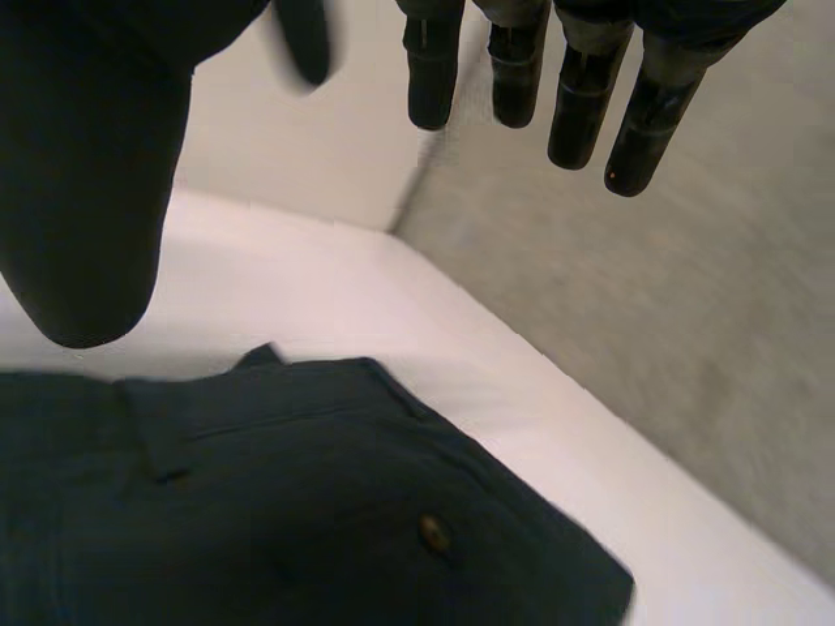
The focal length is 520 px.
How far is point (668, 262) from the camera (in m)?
0.629
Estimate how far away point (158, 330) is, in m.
0.396
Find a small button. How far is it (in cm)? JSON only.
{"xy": [433, 531], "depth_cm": 32.3}
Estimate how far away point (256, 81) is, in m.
0.694
